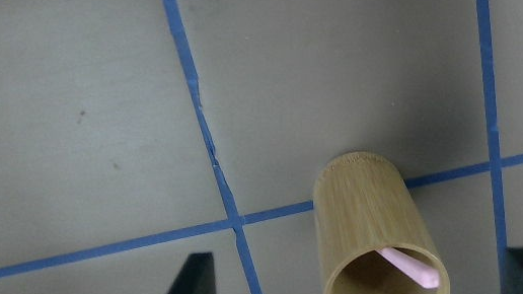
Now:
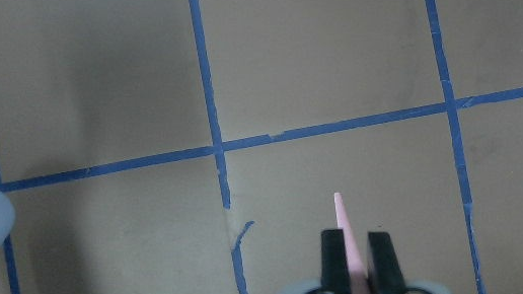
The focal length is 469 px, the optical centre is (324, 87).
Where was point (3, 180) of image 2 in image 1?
out of view
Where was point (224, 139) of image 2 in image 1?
out of view
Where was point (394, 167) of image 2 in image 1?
[90, 38]
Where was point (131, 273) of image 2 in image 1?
out of view
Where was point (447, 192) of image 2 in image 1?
[165, 66]
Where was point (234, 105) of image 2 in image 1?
out of view
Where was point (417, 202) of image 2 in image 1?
[127, 81]
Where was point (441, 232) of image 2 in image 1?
[164, 115]
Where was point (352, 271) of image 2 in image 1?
on the gripper
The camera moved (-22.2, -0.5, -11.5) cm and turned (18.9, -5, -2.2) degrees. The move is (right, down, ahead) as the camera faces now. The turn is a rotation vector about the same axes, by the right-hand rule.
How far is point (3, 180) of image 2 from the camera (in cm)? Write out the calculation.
In image 1: out of view, so can't triangulate
Depth: about 49.8 cm
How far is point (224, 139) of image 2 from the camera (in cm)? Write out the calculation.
In image 1: out of view, so can't triangulate
Depth: about 49.1 cm
